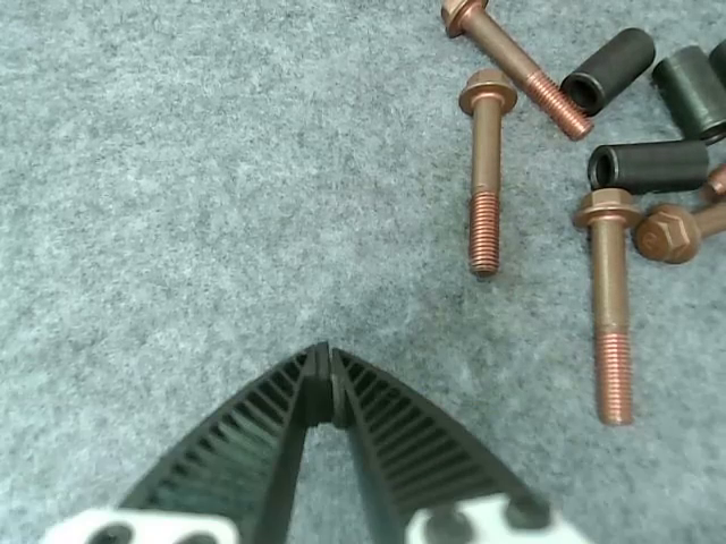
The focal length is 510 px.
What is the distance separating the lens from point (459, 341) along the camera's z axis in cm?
16.4

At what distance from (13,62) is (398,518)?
0.21 metres

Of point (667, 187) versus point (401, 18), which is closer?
point (667, 187)

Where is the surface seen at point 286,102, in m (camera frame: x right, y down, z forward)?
(-0.028, -0.064, 0.194)

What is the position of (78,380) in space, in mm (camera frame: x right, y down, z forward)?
(-85, 33, 155)

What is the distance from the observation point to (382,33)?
208 mm

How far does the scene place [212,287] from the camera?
0.548 ft

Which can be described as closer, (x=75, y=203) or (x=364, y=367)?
(x=364, y=367)

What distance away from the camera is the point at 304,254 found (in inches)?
6.79

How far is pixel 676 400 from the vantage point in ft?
0.53

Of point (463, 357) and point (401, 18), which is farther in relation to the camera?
point (401, 18)

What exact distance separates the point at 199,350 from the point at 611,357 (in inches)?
5.00

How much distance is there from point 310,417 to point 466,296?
74mm

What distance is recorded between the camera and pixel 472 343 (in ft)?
0.54

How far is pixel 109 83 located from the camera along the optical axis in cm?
19.3

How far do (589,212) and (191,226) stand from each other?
0.13 meters

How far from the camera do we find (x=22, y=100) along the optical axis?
0.619 ft

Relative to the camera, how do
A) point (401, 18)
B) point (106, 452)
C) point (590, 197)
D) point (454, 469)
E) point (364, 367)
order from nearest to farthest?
point (454, 469), point (364, 367), point (106, 452), point (590, 197), point (401, 18)

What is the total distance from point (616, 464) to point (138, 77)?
8.32 inches

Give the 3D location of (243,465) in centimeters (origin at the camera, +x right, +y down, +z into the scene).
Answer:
(-2.0, 3.3, 8.9)

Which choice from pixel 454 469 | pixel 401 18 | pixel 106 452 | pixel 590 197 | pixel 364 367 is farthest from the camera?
pixel 401 18

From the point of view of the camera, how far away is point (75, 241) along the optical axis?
0.559ft

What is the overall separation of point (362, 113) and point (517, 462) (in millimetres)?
132
